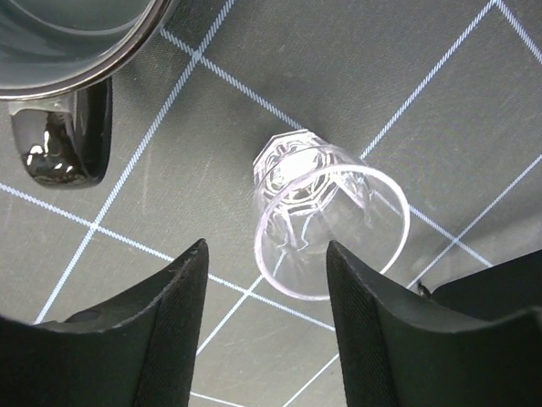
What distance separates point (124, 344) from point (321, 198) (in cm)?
15.5

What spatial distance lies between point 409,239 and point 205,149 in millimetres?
149

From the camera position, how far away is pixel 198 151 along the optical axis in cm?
18.9

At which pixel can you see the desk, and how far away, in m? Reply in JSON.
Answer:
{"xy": [456, 96], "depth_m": 0.199}

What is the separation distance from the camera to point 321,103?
0.188m

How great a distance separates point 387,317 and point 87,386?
5.7 centimetres

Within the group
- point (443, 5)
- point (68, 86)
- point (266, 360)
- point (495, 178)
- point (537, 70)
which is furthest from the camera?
point (266, 360)

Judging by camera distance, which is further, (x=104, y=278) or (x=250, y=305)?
(x=250, y=305)

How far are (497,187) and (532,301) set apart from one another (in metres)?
0.074

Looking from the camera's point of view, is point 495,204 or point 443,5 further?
point 495,204

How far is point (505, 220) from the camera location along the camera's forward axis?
0.250m

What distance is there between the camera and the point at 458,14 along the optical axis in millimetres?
178

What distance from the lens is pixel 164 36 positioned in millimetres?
161

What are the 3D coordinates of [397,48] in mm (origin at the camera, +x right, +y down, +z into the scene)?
(64, -78, 181)

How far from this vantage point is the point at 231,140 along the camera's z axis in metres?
0.189

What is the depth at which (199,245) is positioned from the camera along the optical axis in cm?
14.2

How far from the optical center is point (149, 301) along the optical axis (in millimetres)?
86

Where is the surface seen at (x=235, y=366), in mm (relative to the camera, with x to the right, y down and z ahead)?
(-27, 126, 275)
